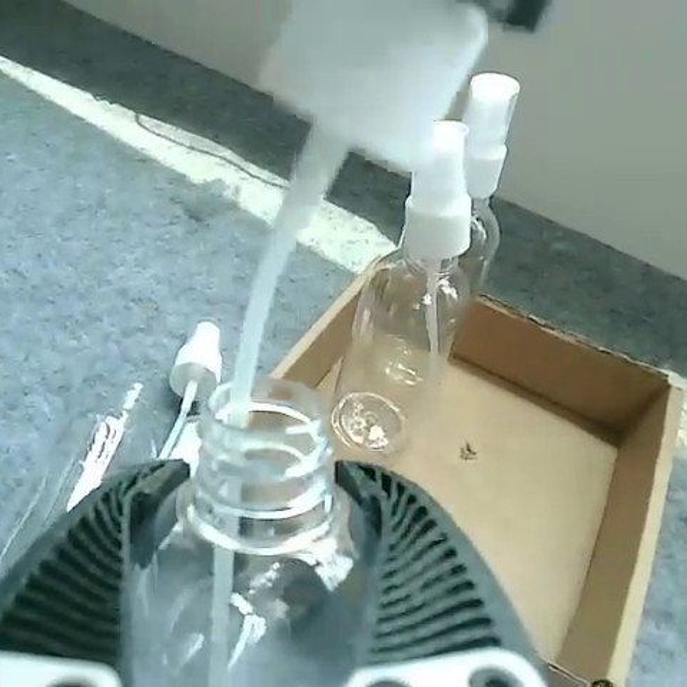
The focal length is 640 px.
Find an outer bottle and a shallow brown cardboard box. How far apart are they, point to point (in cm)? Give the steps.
Outer bottle: at (262, 501), depth: about 10.0 cm
Shallow brown cardboard box: at (546, 451), depth: about 30.3 cm
Gap across the image: about 12.7 cm
Depth gap = 30.3 - 10.0 = 20.3 cm
Distance = sqrt(gap across the image^2 + depth gap^2) = sqrt(12.7^2 + 20.3^2) = 23.9 cm
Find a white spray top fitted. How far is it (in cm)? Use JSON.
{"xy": [494, 92], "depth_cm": 22.9}
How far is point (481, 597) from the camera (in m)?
0.083
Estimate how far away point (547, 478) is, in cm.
29.3
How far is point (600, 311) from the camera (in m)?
0.388
